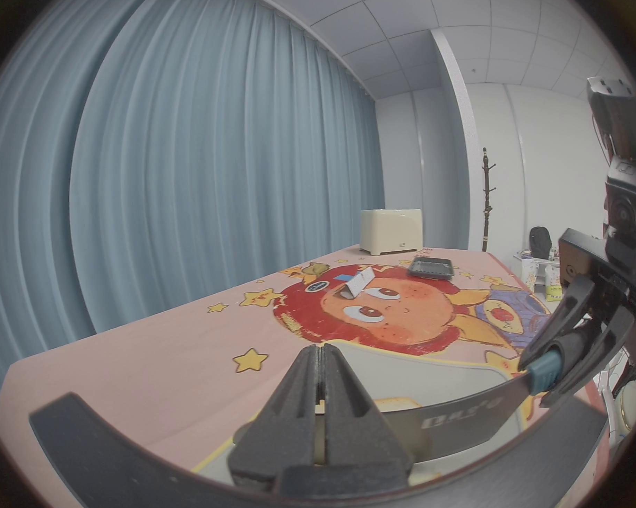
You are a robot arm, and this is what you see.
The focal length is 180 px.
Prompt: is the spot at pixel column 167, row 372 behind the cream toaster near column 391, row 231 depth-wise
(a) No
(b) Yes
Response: a

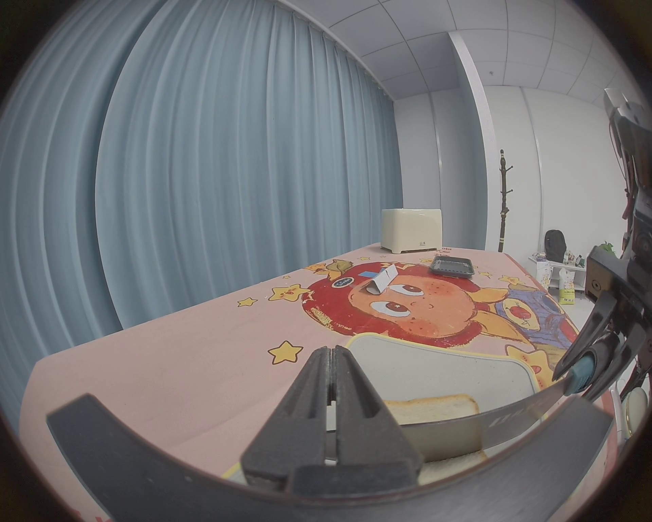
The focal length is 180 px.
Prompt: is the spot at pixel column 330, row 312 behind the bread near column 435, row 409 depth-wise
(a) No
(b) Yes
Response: b

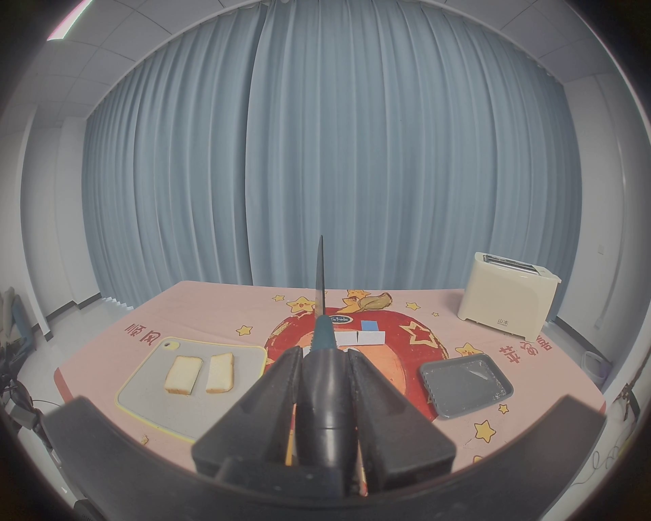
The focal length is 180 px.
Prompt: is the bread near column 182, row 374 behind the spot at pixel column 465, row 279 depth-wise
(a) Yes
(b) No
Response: b

